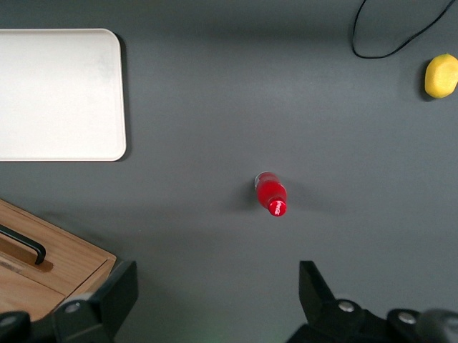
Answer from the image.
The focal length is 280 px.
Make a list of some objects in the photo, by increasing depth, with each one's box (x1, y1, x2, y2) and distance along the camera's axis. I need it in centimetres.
red bottle: [255, 172, 287, 217]; 46.7 cm
yellow lemon: [425, 54, 458, 98]; 54.5 cm
wooden drawer box: [0, 200, 116, 321]; 55.3 cm
white tray: [0, 29, 126, 161]; 58.7 cm

